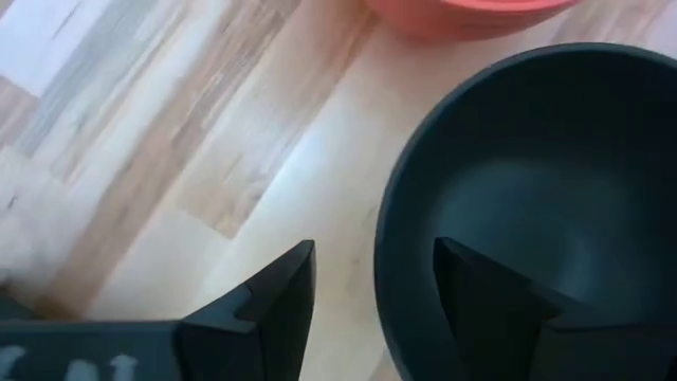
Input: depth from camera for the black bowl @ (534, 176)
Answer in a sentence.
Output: Relative to the camera, the black bowl sits at a depth of 173 mm.
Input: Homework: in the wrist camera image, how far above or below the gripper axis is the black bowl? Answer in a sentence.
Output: In the gripper's frame, the black bowl sits relative to its pointing line, up or down, at 5 mm up.
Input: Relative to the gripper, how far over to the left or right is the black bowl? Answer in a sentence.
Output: The sideways correction needed to align the end effector with the black bowl is 87 mm right.
